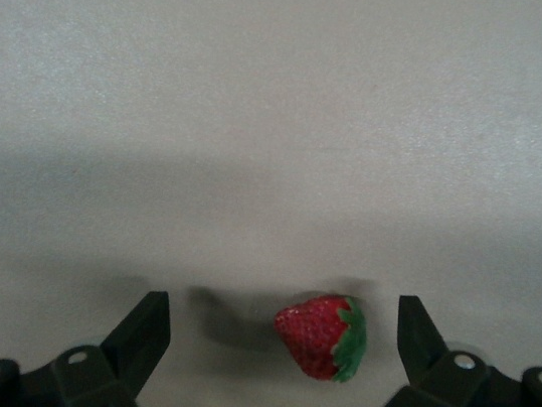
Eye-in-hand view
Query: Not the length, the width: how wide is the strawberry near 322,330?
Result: Just about 32 millimeters.
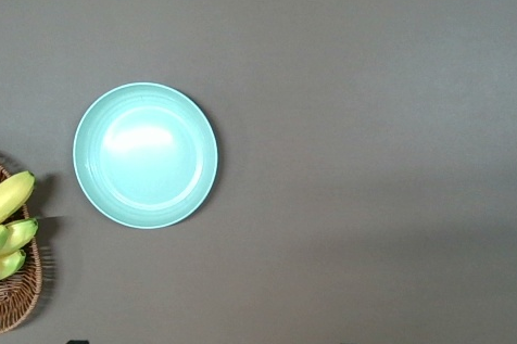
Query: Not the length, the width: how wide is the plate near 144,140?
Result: Just about 197 millimeters.
